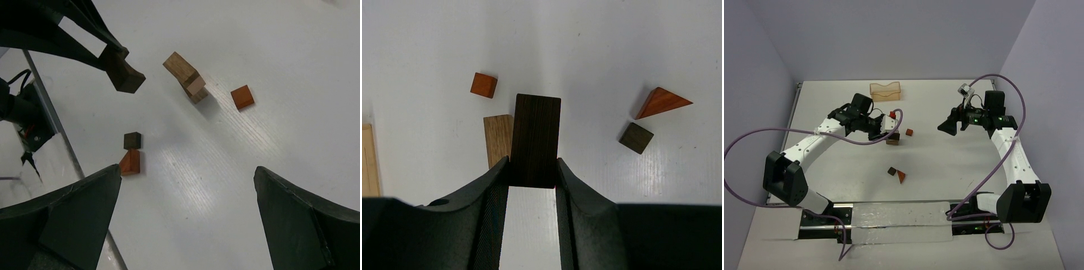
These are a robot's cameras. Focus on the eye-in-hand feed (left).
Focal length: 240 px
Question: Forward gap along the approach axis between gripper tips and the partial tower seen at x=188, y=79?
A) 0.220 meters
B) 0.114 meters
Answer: A) 0.220 meters

